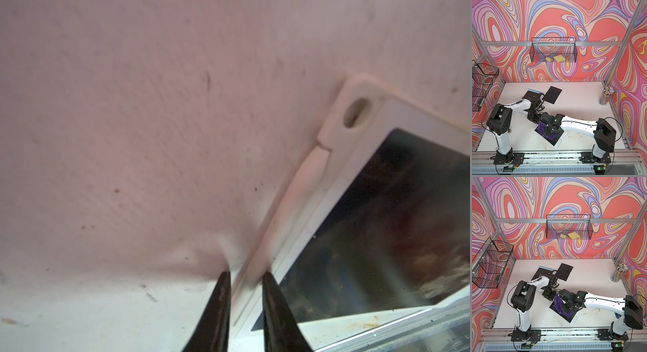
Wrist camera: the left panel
horizontal and vertical end effector correction for the tablet @ (403, 213) = Right by 2.9 inches and up by 1.2 inches
the tablet @ (403, 213) approach depth from the fingertips = 0.4 inches
